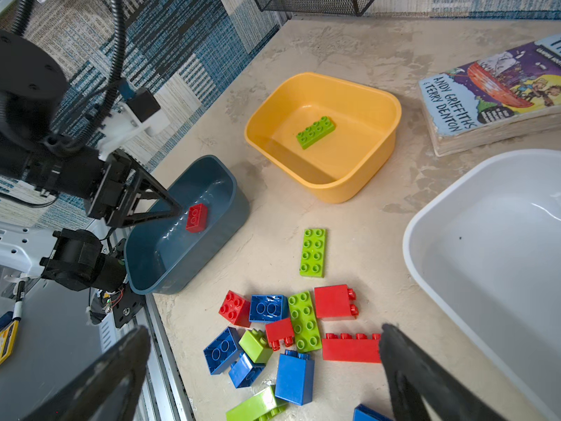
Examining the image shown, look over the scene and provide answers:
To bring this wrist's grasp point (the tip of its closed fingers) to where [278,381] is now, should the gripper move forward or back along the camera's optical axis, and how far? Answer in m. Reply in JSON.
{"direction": "forward", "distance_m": 0.171}

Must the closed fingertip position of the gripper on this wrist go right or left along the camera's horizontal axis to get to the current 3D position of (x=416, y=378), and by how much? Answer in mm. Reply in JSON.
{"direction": "right", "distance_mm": 48}

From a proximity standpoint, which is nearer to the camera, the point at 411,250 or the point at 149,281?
the point at 411,250

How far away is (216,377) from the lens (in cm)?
32.8

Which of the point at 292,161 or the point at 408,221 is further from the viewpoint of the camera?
the point at 292,161

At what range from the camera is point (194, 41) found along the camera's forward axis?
647 millimetres

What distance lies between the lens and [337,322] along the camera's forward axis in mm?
298

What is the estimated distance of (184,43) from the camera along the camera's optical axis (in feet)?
2.072

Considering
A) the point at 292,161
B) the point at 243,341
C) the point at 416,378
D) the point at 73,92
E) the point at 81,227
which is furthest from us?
the point at 81,227

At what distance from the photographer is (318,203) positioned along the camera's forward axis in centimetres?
38.6

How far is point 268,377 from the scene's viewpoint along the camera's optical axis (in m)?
0.303

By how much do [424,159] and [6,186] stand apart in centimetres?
90.2

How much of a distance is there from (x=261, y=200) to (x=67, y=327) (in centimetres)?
52.2

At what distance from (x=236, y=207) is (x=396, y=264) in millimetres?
242

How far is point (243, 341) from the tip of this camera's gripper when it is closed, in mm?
236

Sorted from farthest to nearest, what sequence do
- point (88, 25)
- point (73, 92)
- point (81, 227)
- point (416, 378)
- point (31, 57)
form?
point (81, 227)
point (73, 92)
point (88, 25)
point (31, 57)
point (416, 378)

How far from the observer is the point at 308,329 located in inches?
11.35

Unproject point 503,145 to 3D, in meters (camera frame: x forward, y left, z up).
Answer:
(0.309, -0.272, 0.075)

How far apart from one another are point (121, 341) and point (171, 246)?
17.29 inches

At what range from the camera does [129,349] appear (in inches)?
3.13

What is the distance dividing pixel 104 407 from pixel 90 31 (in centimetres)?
72.5

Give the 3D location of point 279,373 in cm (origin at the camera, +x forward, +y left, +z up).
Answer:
(27.0, 0.3, -17.2)

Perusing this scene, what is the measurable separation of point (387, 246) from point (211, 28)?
712mm

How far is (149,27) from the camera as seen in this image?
1.869 feet

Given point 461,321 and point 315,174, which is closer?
point 461,321

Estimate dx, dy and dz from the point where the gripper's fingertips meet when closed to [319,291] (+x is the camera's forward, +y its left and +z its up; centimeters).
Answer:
(19.8, -5.3, -4.2)

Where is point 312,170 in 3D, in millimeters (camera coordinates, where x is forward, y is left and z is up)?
(418, -54, 66)
